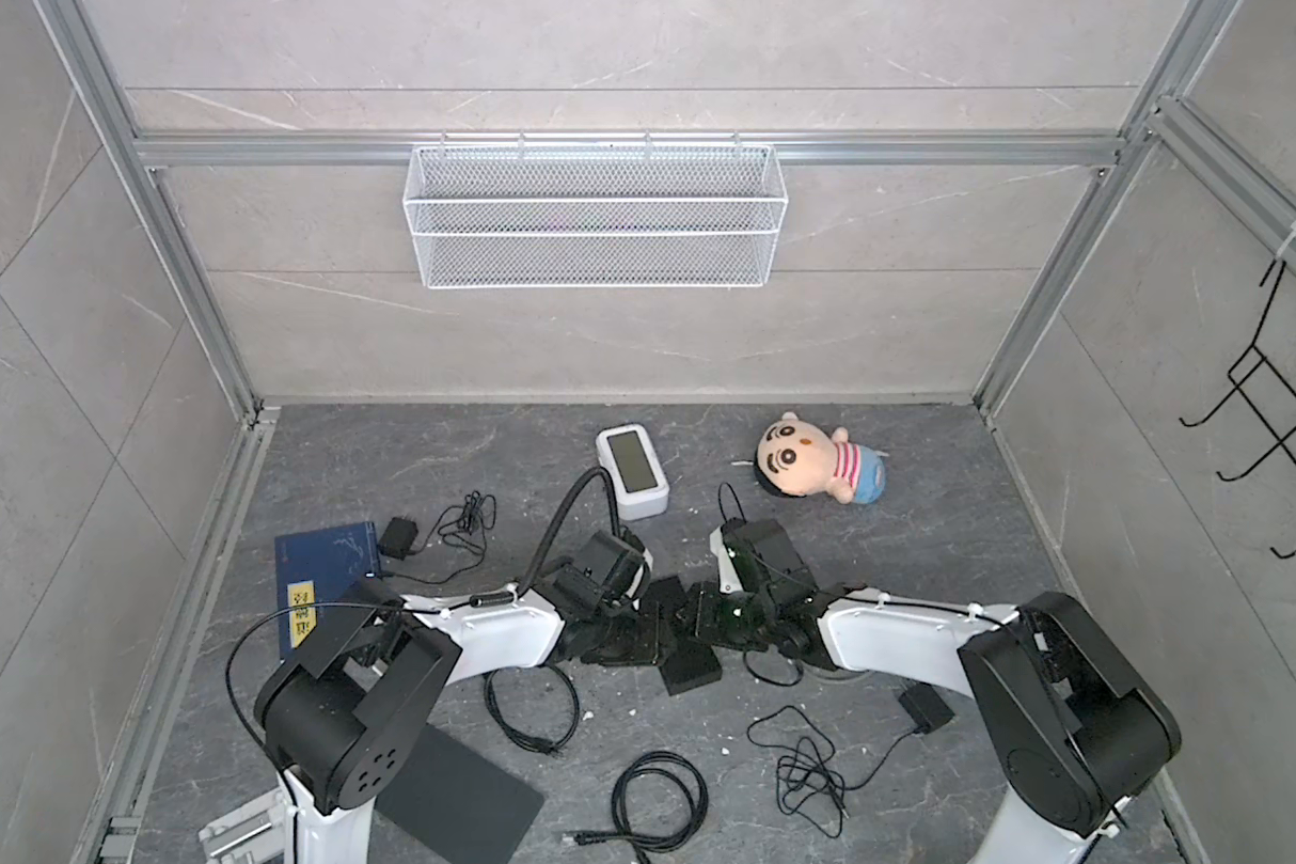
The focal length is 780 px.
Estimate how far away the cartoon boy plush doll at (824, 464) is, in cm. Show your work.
Edge pixels: (758, 444), (889, 483)
Real span ≈ 18.1 cm
Span in the image = √((889 − 758)² + (483 − 444)²) = 137 px
Distance from the camera = focal length × real span / span in the image = 780 × 18.1 / 137 = 103.1 cm
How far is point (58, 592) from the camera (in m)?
0.827
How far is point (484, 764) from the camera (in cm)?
86.3
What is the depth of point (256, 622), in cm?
98.8
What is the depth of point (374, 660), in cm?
56.0
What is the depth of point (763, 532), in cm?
76.9
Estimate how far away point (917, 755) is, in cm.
88.3
